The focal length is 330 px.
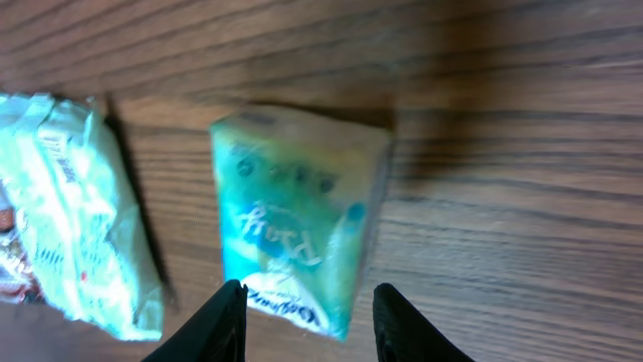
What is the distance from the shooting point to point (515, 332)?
12.4cm

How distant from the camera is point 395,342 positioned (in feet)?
0.24

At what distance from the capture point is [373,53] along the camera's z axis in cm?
9.5

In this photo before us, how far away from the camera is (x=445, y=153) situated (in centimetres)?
10.1

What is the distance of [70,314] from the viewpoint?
0.17 m

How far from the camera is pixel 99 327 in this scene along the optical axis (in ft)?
0.80

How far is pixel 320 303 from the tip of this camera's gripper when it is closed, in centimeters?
1.2

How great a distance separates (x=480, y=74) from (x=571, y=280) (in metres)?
0.08

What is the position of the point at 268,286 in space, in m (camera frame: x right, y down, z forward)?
(-0.017, 0.036, 0.109)

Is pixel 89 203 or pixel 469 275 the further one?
pixel 89 203

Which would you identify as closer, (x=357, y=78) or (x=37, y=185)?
(x=357, y=78)

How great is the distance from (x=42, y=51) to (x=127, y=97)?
4.3 cm

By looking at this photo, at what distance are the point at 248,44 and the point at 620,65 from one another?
0.10 meters

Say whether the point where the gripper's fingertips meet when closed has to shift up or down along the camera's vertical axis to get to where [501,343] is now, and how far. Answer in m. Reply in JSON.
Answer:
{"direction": "down", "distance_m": 0.030}

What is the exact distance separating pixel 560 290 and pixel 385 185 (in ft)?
0.23

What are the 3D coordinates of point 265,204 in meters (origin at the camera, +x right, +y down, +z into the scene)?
(-0.016, 0.007, 0.096)

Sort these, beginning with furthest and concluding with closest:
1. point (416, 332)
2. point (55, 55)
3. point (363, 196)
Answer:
point (55, 55) → point (363, 196) → point (416, 332)

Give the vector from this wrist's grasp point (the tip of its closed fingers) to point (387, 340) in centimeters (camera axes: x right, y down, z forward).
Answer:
(1.7, 0.5, -1.5)

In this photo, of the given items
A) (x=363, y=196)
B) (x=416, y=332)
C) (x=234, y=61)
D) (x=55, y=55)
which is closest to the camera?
(x=416, y=332)

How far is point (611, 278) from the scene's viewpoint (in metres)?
0.10

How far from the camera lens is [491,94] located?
90 mm

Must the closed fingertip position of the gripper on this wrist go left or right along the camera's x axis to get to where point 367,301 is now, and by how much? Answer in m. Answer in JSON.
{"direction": "right", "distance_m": 0.021}

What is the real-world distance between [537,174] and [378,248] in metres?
0.06

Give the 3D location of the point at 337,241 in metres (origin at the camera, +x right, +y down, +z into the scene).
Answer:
(0.005, 0.018, 0.093)

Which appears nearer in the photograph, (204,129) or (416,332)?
(416,332)

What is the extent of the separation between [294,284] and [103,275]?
105 millimetres

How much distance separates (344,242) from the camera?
0.306ft
